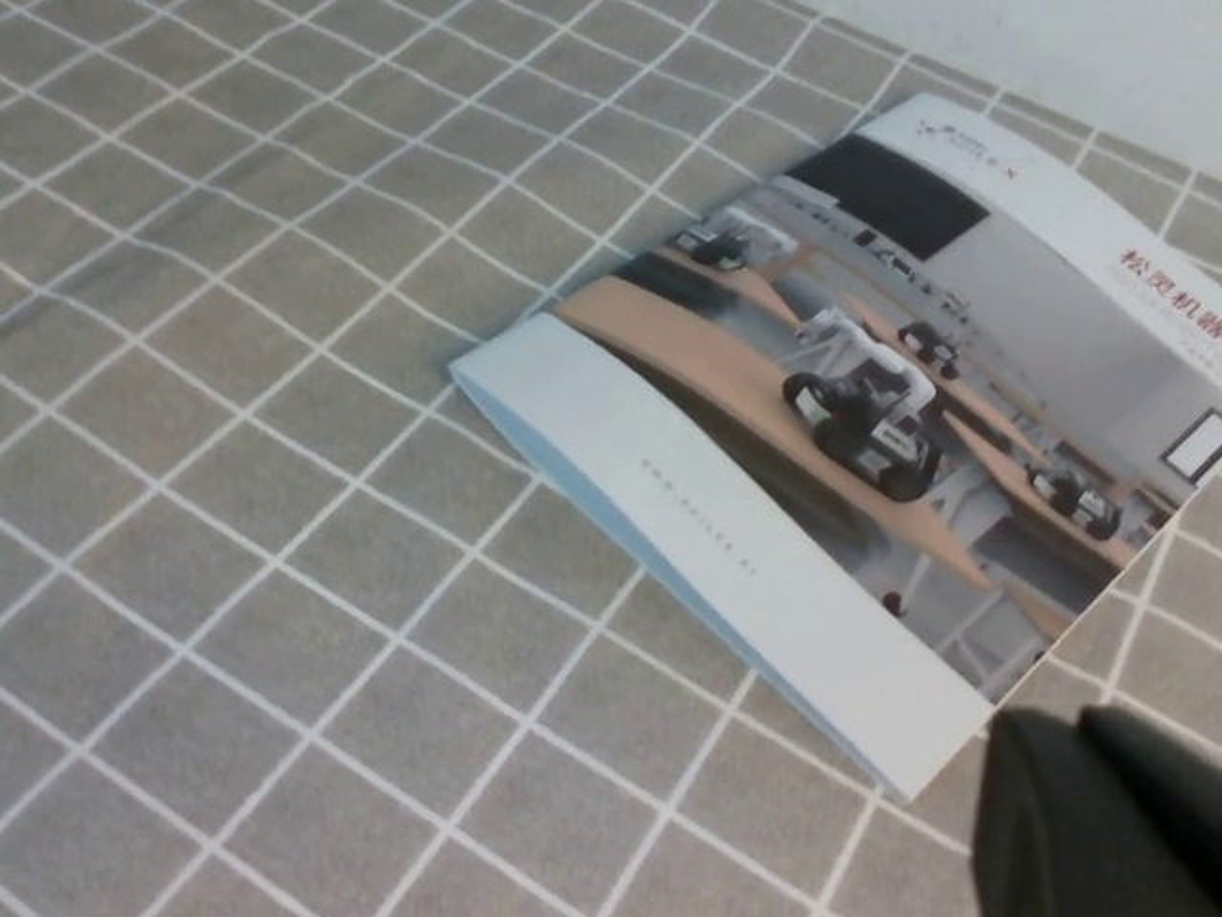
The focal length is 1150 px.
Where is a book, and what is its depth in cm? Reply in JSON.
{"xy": [892, 405], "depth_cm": 42.2}
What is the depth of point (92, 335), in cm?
39.8
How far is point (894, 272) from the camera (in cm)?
46.2
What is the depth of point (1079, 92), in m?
0.551
